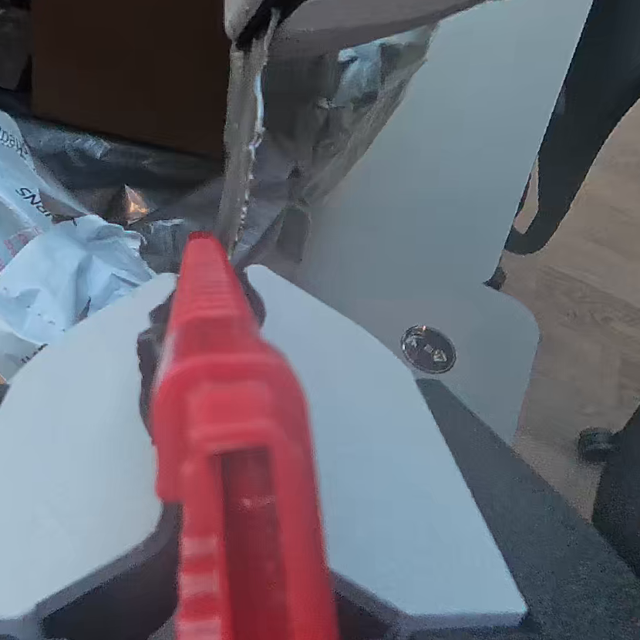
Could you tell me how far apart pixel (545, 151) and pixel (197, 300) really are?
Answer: 96cm.
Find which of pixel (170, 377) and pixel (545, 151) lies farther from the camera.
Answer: Pixel (545, 151).
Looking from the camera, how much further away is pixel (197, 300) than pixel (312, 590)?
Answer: 3cm.
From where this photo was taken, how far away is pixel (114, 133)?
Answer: 33cm.
